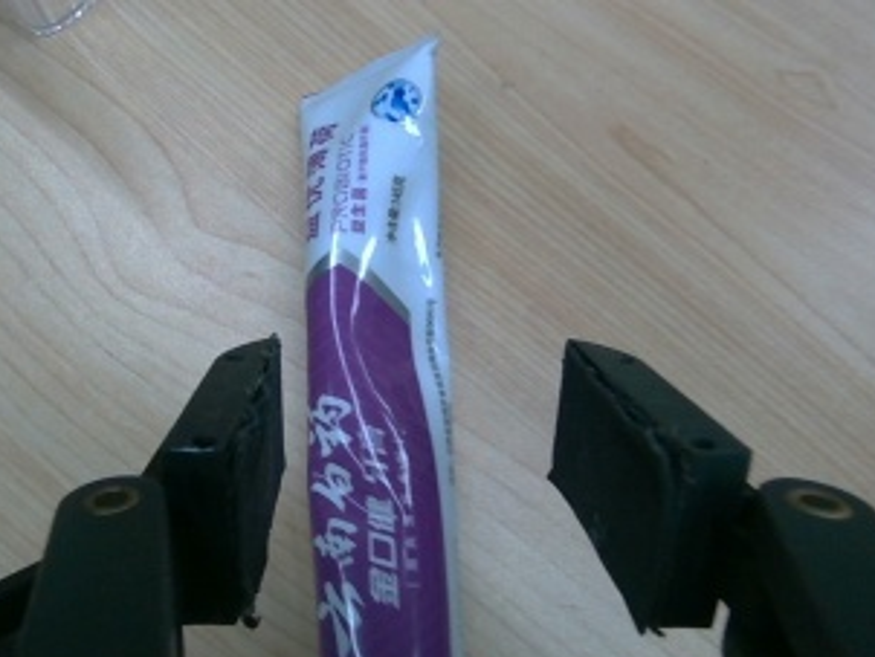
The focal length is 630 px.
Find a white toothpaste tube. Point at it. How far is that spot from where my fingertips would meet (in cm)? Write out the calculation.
Where the fingertips would meet: at (416, 383), depth ≈ 11.2 cm
White toothpaste tube: at (378, 342), depth ≈ 14.7 cm
Forward = object depth − fingertip depth = 14.7 − 11.2 = 3.5 cm
Right of the fingertips ≈ -0.6 cm
Down from the fingertips ≈ -0.7 cm
Total distance = √(forward² + right² + down²) = √(3.5² + (-0.6)² + (-0.7)²) = 3.6 cm
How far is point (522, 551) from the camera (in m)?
0.16
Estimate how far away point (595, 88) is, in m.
0.20
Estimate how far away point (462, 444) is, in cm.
16.8
